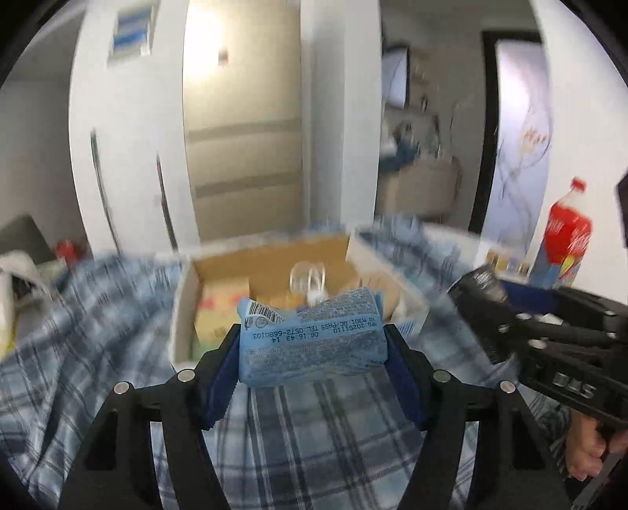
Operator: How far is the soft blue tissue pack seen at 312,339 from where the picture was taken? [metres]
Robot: about 0.100m
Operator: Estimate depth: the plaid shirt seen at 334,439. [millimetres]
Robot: about 145mm
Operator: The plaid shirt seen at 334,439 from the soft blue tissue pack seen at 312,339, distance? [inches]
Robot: about 4.3in
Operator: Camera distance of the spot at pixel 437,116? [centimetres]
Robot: about 167.0cm
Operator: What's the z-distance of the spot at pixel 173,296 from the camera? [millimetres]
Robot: about 282mm
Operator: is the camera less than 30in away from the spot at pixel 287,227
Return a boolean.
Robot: false
